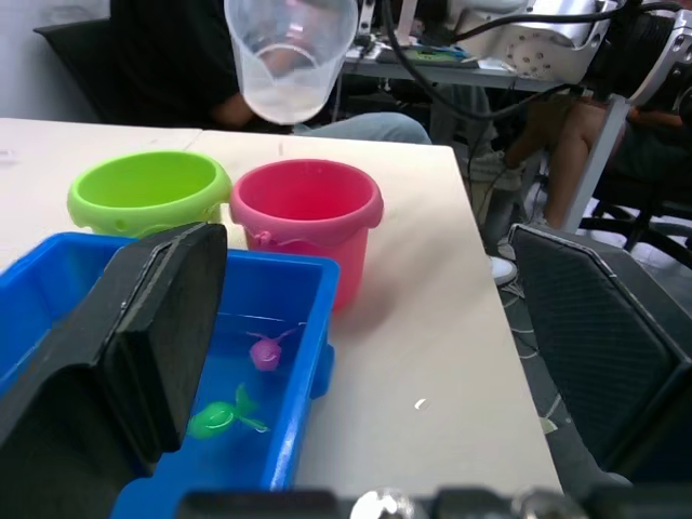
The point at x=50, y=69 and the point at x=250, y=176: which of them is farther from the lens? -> point at x=50, y=69
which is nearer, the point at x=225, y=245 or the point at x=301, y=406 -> point at x=225, y=245
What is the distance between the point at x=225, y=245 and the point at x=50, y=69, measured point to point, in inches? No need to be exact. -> 41
